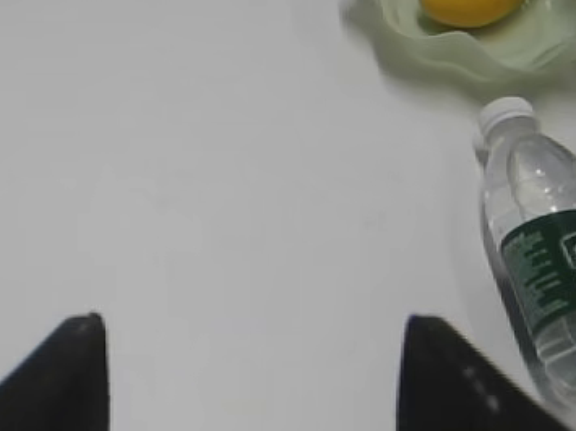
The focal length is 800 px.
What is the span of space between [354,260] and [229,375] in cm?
9.6

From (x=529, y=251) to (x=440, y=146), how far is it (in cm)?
12.0

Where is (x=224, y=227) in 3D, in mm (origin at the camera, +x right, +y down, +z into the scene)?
(-35, 7, 441)

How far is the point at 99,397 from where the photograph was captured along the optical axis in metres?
0.114

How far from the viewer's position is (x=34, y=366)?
0.099 metres

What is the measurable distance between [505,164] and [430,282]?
0.247ft

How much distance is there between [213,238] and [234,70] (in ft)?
0.471

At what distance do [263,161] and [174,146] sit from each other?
5.5 cm

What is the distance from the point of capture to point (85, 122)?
482mm

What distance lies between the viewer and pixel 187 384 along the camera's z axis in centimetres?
37.9

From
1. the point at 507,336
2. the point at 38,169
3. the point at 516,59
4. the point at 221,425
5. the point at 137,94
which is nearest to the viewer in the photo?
the point at 221,425

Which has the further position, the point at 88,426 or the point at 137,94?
the point at 137,94

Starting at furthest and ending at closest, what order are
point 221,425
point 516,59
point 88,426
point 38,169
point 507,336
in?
point 516,59 > point 38,169 > point 507,336 > point 221,425 > point 88,426

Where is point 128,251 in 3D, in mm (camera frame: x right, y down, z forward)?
(-85, 20, 423)

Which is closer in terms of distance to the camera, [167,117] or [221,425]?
[221,425]

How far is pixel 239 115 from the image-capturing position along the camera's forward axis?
19.63 inches

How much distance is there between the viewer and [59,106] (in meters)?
0.490

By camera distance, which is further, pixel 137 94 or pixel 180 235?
pixel 137 94

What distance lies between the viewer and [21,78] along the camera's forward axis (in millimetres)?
503

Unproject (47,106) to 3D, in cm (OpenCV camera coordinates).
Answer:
(-15.0, -6.8, 48.9)

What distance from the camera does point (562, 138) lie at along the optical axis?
0.512m

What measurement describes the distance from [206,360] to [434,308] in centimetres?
12.0

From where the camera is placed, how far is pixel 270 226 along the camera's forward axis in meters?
0.444
